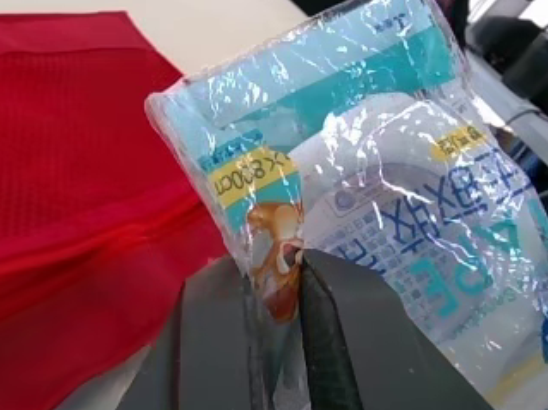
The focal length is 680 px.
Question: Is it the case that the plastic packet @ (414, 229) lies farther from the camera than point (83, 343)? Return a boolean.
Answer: false

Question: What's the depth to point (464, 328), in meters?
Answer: 0.117 m

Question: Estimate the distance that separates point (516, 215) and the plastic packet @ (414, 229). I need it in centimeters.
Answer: 2.0 cm

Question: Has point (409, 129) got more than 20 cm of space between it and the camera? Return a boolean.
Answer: false

